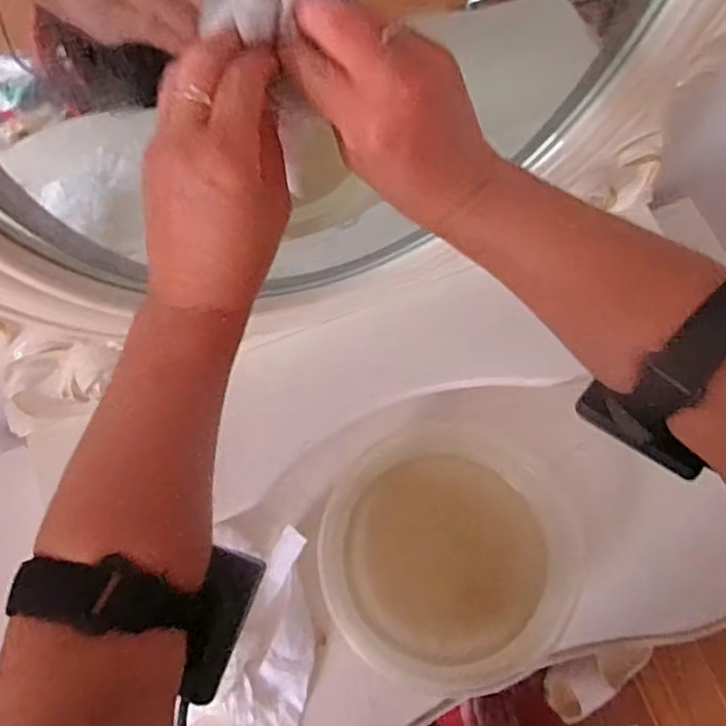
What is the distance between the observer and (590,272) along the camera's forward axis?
31.6cm

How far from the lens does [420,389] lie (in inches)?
29.07

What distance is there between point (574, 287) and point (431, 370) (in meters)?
0.415

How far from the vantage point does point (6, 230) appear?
1.305 ft

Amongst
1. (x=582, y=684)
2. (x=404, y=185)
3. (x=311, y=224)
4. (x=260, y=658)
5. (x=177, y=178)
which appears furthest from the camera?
(x=582, y=684)

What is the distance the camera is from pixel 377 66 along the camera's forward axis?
0.294 metres

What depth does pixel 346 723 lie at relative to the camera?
0.813 meters

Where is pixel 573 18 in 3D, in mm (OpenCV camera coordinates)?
(214, -350, 682)

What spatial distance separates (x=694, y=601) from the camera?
734 mm

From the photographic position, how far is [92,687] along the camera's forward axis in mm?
252

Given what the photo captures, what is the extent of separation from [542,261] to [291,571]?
481 millimetres

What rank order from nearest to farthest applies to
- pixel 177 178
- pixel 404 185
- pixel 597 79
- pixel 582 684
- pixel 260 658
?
1. pixel 177 178
2. pixel 404 185
3. pixel 597 79
4. pixel 260 658
5. pixel 582 684

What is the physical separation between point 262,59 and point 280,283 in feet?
1.364

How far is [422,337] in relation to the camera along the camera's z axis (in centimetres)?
73.2

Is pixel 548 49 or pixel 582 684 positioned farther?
pixel 582 684

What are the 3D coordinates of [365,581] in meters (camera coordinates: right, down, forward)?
(0.002, 0.232, 0.712)

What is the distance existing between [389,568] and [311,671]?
0.425 feet

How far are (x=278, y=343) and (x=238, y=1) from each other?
1.472 feet

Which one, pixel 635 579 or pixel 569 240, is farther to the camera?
pixel 635 579

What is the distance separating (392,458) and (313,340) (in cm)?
15.7

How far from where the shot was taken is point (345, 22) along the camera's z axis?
0.289 meters

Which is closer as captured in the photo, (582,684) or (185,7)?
(185,7)

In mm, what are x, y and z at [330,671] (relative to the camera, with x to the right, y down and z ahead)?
(-40, 379, 827)
